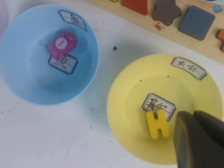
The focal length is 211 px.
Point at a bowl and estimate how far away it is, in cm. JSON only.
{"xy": [122, 87], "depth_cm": 24.6}
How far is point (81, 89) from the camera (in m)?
0.25
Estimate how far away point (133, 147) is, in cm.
23.4
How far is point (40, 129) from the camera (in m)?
0.29
